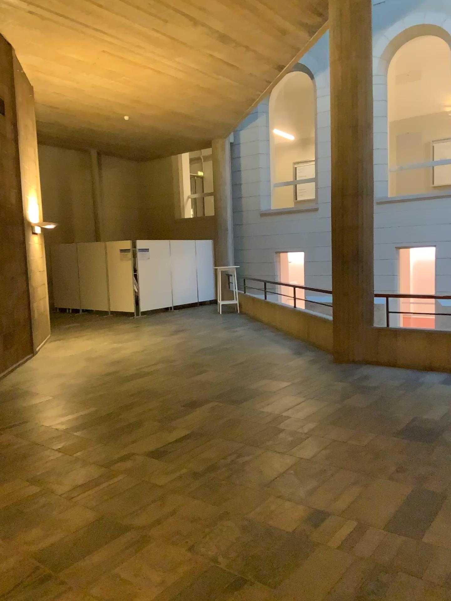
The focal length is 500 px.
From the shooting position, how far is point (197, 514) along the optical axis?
2.93m

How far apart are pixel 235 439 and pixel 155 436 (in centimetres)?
67

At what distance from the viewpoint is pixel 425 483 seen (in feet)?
10.5

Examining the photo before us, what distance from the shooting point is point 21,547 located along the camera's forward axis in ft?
8.70

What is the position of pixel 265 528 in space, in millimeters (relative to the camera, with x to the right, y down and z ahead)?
(226, 1296, 2760)

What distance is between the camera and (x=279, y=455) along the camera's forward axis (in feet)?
12.2

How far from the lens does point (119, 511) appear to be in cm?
298

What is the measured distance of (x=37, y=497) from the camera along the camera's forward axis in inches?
126

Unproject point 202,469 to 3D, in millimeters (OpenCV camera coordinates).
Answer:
(-159, 1242, 3527)

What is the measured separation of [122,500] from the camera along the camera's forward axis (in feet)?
10.2

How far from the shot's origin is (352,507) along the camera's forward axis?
2951mm

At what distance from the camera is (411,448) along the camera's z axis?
3771 mm

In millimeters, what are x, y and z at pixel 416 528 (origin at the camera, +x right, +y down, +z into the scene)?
(1039, 1274, 2713)

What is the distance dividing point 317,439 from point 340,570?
1.65 metres
